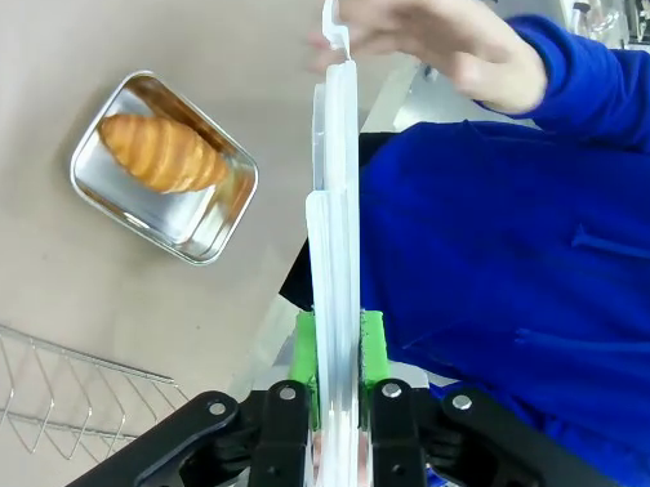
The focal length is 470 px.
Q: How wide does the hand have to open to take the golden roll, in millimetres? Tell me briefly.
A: Probably around 74 mm.
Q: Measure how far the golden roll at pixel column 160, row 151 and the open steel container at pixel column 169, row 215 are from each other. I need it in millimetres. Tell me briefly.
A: 90 mm or so.
